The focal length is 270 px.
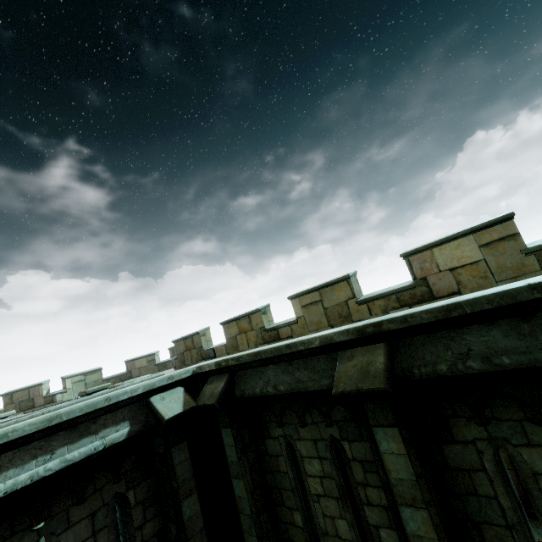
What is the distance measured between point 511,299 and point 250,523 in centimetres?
571

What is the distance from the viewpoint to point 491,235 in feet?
19.3

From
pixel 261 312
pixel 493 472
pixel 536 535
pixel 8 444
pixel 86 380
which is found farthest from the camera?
pixel 86 380

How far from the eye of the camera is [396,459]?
3.42 metres

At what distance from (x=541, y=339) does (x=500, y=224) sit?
13.4 ft

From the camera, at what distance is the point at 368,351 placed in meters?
3.69

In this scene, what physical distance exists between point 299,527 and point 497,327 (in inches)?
192

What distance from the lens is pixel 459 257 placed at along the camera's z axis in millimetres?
6254

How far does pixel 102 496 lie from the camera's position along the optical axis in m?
4.57

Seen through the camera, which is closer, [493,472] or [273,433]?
[493,472]

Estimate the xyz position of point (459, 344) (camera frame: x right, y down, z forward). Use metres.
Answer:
(2.23, 0.87, 3.20)

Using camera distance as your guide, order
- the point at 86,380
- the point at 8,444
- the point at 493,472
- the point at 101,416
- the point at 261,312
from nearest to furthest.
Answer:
the point at 493,472
the point at 8,444
the point at 101,416
the point at 261,312
the point at 86,380

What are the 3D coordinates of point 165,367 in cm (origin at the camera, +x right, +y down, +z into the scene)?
(-759, 692, 1950)

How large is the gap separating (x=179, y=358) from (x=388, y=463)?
11862 millimetres

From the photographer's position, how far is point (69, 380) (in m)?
17.4

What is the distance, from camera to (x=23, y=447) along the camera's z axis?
396 cm

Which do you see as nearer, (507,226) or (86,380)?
(507,226)

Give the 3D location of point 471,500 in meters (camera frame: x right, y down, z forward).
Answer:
(2.46, 2.82, 3.33)

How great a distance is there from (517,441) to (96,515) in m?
6.15

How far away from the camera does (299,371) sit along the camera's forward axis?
4613 millimetres

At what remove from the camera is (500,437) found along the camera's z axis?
3.14 meters

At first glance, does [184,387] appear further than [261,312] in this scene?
No

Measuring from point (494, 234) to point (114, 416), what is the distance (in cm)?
844
